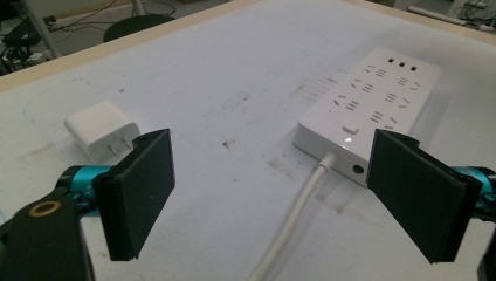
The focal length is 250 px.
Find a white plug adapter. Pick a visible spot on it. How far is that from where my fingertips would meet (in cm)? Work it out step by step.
Where the fingertips would meet: pixel (269, 157), depth ≈ 11.4 cm
White plug adapter: pixel (102, 130), depth ≈ 22.1 cm
Ahead = object depth - fingertip depth = 22.1 - 11.4 = 10.7 cm
Right of the fingertips ≈ -13.7 cm
Down from the fingertips ≈ -1.6 cm
Straight-line distance = √(ahead² + right² + down²) = √(10.7² + (-13.7)² + (-1.6)²) = 17.5 cm
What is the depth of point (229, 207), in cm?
20.4
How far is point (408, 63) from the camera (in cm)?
32.1
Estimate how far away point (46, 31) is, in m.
1.341
